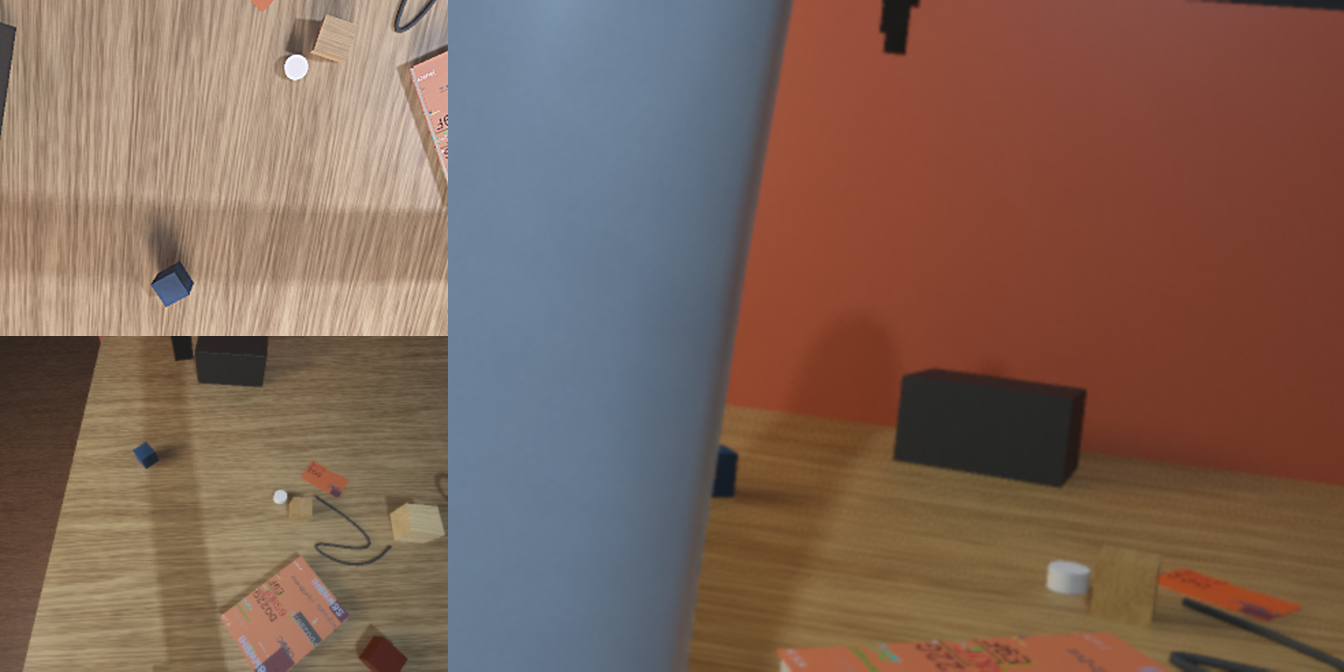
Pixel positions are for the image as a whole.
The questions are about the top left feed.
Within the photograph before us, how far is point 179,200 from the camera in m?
0.50

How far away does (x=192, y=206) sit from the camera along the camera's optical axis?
50.0 cm

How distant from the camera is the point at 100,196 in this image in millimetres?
509

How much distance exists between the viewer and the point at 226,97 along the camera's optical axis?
47.4 centimetres

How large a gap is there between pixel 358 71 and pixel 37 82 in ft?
1.20

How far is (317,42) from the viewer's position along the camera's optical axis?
0.42 meters

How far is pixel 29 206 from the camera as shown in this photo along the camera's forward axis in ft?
1.71

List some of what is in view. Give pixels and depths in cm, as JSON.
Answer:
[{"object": "cap", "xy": [295, 67], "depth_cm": 44.8}, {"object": "cube", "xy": [172, 284], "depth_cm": 48.3}, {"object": "block", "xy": [333, 38], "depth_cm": 41.9}]

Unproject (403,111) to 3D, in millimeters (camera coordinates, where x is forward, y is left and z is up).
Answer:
(457, -204, 64)

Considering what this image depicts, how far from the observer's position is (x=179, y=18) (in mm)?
465

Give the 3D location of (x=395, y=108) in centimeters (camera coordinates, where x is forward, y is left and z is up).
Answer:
(45.7, -19.5, 6.7)

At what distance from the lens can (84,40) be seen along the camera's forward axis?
479mm
